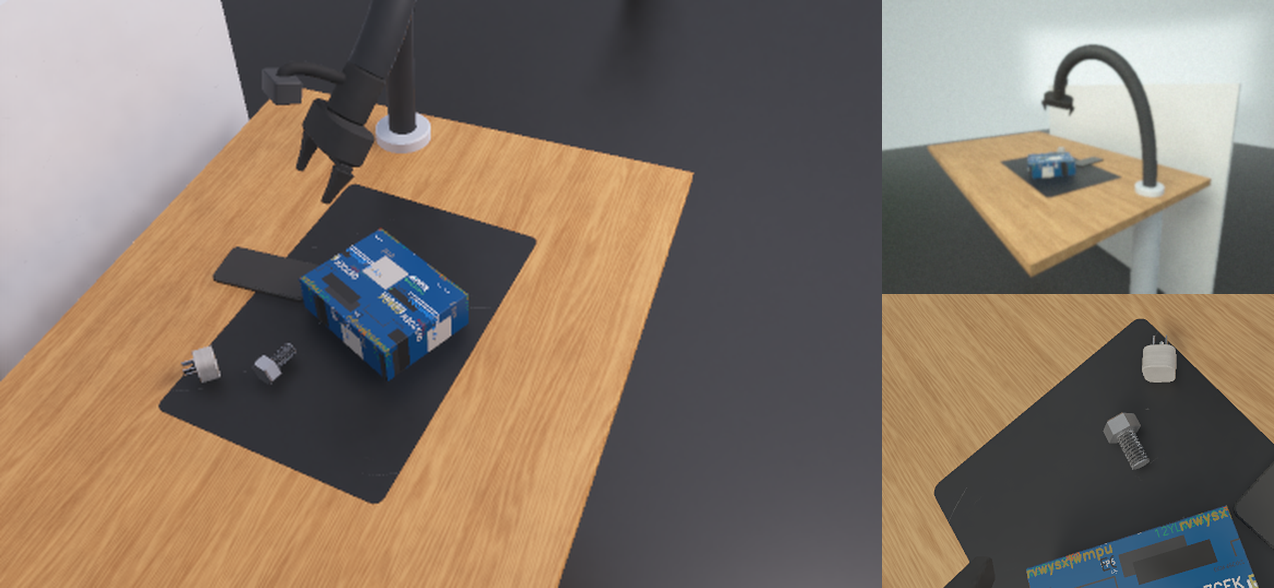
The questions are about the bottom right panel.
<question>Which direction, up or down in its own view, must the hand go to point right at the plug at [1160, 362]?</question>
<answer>Up.</answer>
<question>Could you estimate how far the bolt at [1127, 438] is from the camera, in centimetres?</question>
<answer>~32.3cm.</answer>
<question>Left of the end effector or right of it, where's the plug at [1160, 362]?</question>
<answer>Right.</answer>
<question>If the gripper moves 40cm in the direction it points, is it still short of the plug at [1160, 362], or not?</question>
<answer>Nope.</answer>
